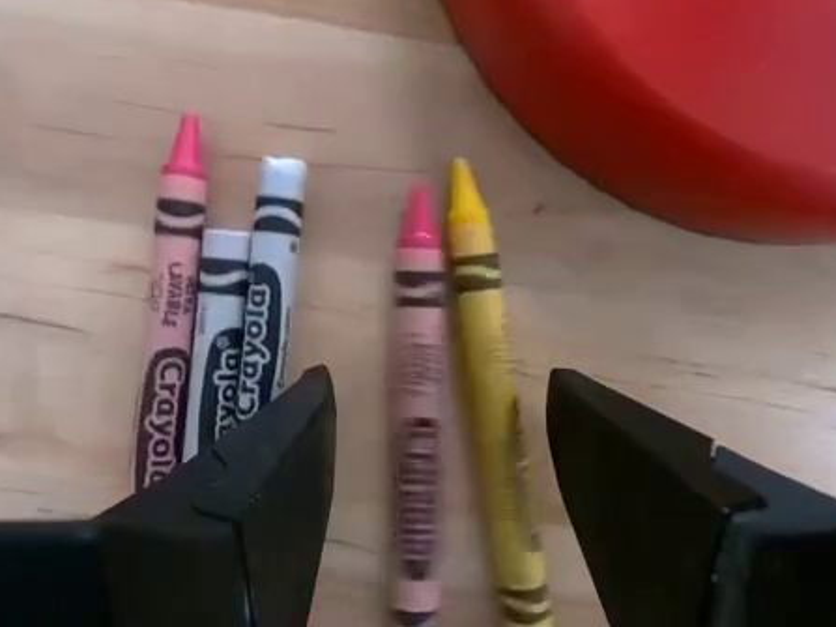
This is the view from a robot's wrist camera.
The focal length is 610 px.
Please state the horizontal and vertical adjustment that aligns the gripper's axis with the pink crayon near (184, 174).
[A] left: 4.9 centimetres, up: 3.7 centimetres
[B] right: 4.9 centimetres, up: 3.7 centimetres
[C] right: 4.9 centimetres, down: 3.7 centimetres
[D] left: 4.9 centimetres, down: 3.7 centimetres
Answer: [A]
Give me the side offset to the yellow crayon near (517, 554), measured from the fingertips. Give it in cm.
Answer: right: 1.2 centimetres
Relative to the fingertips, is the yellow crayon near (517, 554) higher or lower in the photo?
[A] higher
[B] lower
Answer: [B]
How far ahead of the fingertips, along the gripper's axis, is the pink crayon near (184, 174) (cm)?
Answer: 1.4 centimetres
